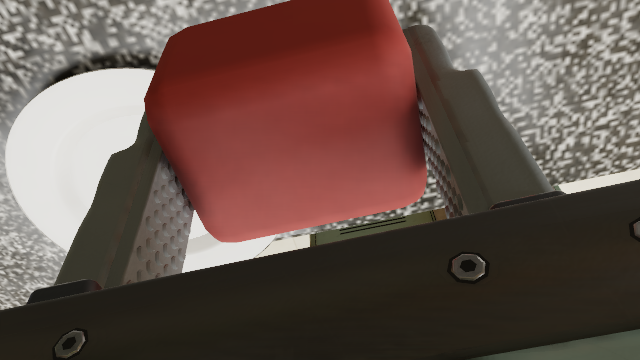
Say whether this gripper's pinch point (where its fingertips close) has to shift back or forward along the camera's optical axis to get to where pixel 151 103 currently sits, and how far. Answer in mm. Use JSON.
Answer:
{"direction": "back", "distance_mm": 42}

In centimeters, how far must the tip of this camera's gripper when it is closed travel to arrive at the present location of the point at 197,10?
31.6

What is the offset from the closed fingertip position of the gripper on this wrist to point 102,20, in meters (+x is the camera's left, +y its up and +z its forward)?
(0.175, 0.106, 0.281)

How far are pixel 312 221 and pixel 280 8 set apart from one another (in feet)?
0.17

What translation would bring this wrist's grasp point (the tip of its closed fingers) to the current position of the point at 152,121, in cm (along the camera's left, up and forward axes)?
(2.9, -1.5, -4.0)

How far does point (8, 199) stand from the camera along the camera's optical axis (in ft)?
1.79

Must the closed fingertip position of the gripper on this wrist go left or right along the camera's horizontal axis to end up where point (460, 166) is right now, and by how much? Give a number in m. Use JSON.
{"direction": "right", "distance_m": 0.032}

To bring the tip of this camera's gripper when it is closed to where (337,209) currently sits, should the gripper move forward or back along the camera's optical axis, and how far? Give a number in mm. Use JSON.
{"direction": "back", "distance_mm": 23}

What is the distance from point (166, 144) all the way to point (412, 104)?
5.5cm

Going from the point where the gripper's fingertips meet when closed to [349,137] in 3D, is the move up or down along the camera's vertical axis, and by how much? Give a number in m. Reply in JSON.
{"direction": "down", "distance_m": 0.018}

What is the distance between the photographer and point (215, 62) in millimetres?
109

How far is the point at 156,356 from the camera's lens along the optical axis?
6.1cm

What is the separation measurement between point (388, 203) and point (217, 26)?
0.196ft

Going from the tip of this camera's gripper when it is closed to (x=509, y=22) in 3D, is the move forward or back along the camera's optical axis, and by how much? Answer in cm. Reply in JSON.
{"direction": "forward", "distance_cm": 30.0}

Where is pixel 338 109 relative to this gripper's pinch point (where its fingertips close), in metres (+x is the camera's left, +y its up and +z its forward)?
(-0.011, -0.012, -0.042)

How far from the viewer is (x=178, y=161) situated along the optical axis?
0.12m

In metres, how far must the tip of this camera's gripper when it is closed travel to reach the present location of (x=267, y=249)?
1.85

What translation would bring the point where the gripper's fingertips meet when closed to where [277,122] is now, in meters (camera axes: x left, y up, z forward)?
(0.002, -0.015, -0.040)

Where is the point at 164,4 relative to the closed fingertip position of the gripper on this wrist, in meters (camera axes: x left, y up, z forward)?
(0.121, 0.118, 0.275)

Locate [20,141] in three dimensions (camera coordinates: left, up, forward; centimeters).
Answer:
(28.0, 3.6, 48.2)
